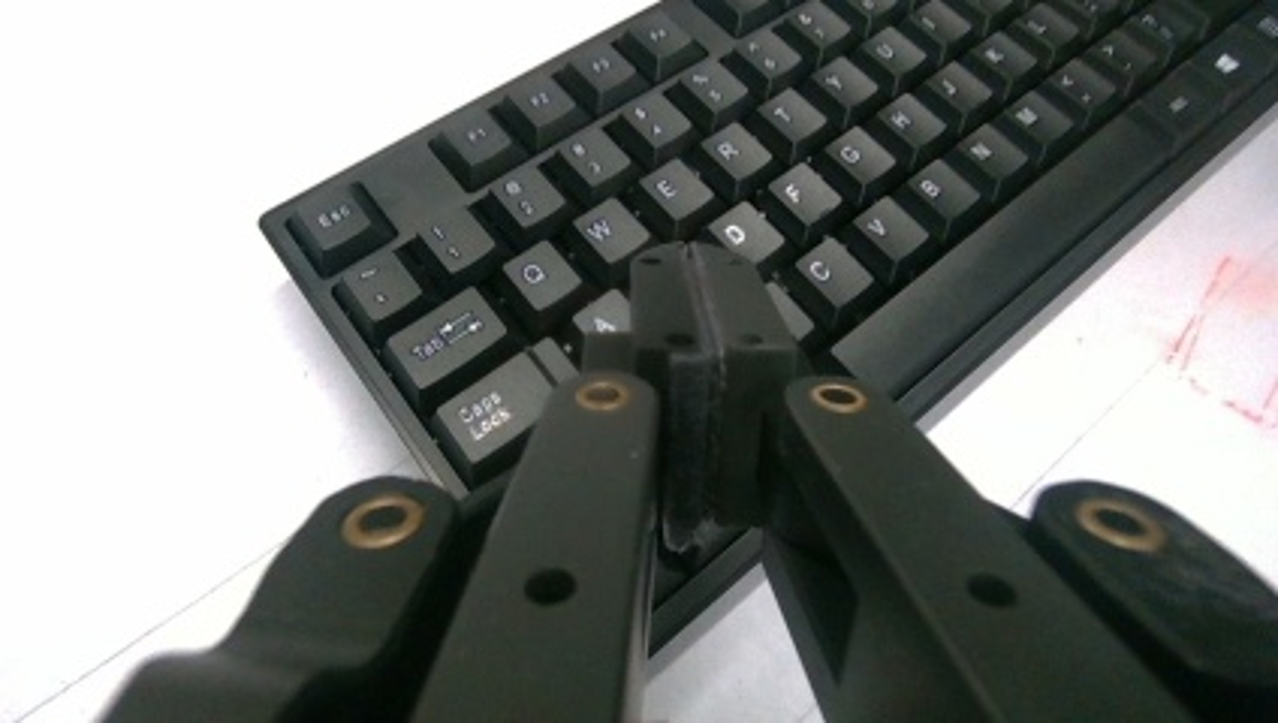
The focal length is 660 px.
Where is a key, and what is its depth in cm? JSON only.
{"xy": [444, 350], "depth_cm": 13.3}
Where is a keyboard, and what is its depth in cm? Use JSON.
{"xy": [920, 149], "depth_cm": 16.0}
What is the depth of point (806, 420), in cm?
6.7
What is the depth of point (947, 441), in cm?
15.0
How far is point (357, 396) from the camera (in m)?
0.150
